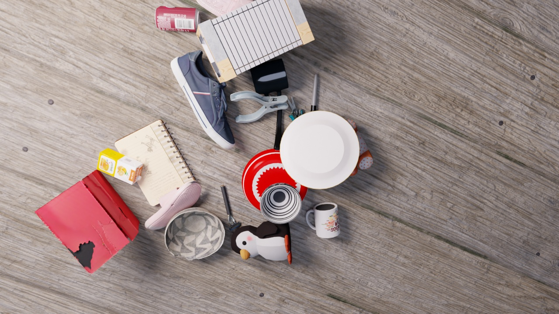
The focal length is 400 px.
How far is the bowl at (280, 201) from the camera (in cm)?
117.6
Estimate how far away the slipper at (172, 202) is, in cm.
120.2
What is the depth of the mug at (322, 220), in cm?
126.1
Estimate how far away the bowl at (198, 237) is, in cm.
122.2
